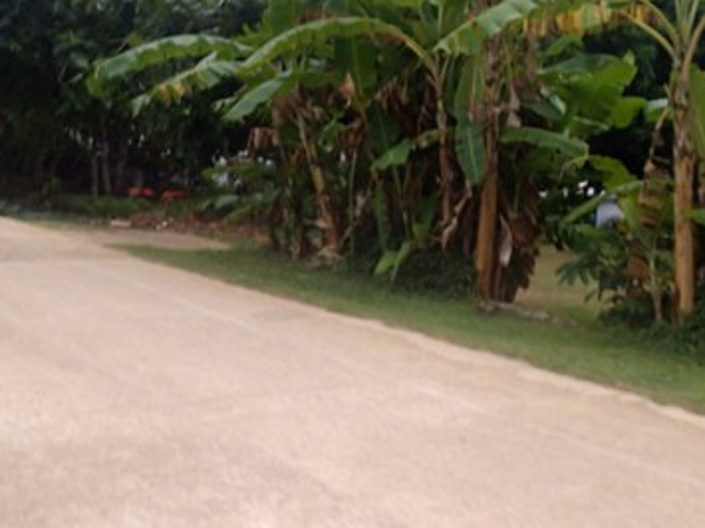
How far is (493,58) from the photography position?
928 centimetres

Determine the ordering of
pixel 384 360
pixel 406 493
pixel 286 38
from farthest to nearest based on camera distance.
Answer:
pixel 286 38 > pixel 384 360 > pixel 406 493

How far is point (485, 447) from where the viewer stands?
196 inches

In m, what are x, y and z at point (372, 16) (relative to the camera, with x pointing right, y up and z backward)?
(0.19, 2.27, -10.04)

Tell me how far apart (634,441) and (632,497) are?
0.89 m

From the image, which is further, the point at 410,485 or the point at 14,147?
the point at 14,147

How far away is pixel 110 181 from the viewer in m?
24.2

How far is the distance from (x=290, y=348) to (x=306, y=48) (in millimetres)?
4130

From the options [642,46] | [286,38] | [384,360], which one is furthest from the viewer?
[642,46]

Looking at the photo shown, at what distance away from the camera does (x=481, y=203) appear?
10169 mm

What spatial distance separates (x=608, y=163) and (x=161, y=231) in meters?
10.4

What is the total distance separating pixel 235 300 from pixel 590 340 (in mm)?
3126

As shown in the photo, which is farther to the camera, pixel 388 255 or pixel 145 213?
pixel 145 213

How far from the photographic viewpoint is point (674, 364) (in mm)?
7514

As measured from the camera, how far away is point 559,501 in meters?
4.23

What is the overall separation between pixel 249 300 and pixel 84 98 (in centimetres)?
1204

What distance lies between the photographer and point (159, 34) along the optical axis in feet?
59.1

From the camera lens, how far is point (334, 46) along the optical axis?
10297 mm

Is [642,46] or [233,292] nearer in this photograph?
[233,292]

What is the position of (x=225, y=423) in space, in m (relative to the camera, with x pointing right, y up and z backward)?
(-0.62, -0.78, -5.31)

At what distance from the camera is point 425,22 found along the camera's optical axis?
31.6 ft

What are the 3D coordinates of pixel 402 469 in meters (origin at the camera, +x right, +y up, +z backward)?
(0.21, -0.89, -4.61)

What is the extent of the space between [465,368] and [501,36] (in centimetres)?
349
